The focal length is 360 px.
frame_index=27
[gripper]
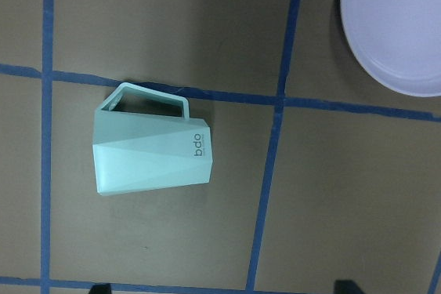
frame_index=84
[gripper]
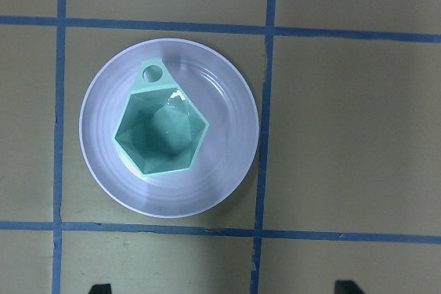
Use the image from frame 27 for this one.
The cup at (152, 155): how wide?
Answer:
approx. 10.6 cm
